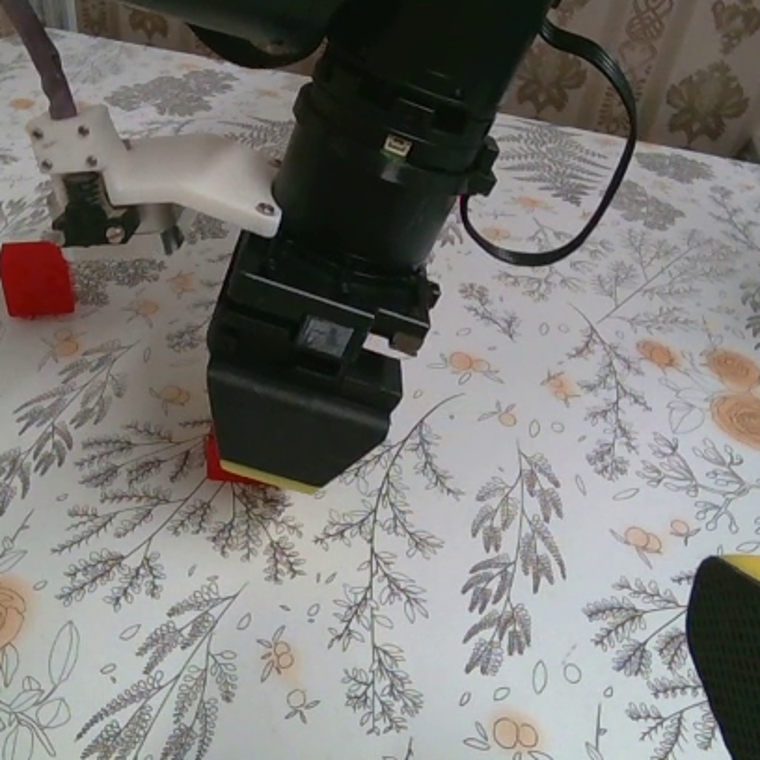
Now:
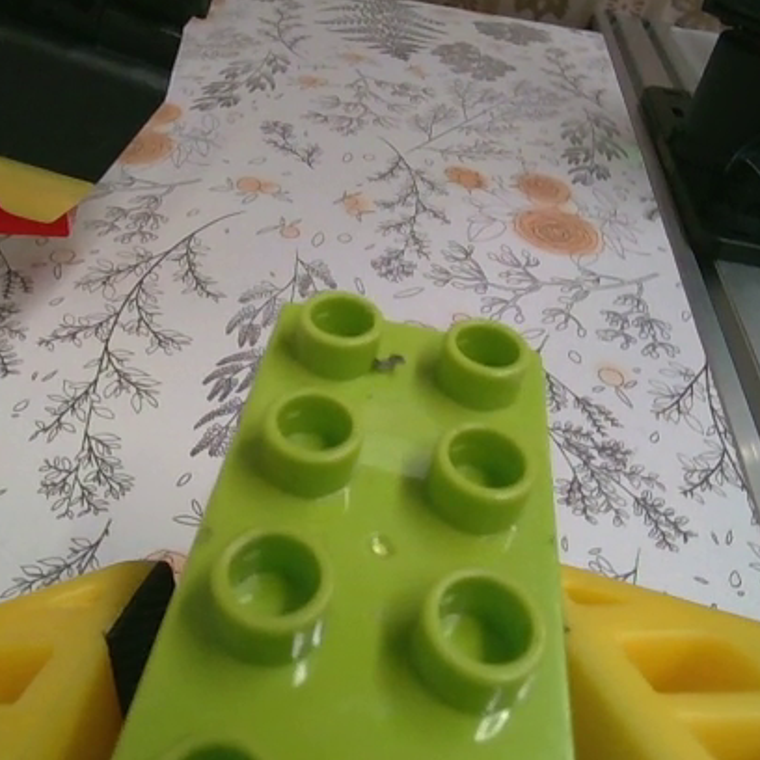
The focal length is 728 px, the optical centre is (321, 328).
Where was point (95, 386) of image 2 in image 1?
[371, 591]
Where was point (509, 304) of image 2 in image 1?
[721, 510]
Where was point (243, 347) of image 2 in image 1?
[489, 553]
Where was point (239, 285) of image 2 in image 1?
[473, 481]
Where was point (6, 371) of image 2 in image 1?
[293, 571]
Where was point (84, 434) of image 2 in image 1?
[372, 645]
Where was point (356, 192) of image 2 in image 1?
[559, 372]
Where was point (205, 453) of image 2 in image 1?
[478, 671]
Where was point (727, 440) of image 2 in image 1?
out of view
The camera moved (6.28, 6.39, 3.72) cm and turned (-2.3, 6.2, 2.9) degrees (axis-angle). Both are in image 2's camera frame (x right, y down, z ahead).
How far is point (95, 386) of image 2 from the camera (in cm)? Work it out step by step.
Match in image 1: (371, 591)
Lens distortion: small
With the camera's turn undone = (371, 591) rotated by (2.3, -6.2, -2.9) degrees = (304, 557)
Shift in x = 304 - 95 = 209 px
Pixels from centre = 304 - 321 = -17 px
Depth = (focal length · move right - pixels from centre · move ahead) / shift = (728 · 6.28 - (-17) · 3.72) / 209 = (4571.84 - (-63.24)) / 209 = 4635.08 / 209 = 22.2 cm
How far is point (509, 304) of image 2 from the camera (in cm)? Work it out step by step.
Match in image 1: (721, 510)
Lens distortion: small
With the camera's turn undone = (721, 510) rotated by (2.3, -6.2, -2.9) degrees = (628, 454)
Shift in y = 454 - 304 = 150 px
Pixels from centre = 454 - 328 = 126 px
Depth = (focal length · move down - pixels from centre · move ahead) / shift = (728 · 6.39 - 126 · 3.72) / 150 = (4651.92 - 468.72) / 150 = 4183.2 / 150 = 27.9 cm
